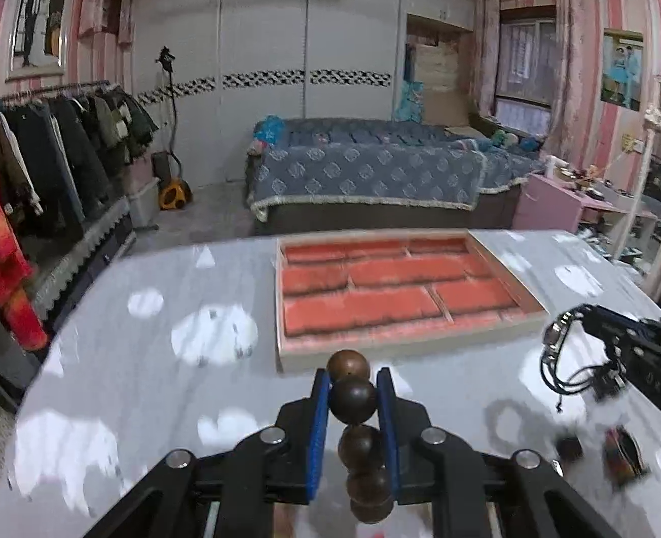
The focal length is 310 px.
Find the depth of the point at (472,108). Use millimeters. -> Around 3091 mm.
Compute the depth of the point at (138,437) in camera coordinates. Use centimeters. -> It's 22.5 cm away.
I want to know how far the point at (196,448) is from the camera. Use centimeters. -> It's roughly 22.5 cm from the lens.
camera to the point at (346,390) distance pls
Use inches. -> 4.2 in or so.
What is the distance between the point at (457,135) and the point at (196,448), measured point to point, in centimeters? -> It's about 349.2 cm.
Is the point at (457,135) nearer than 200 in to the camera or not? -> Yes
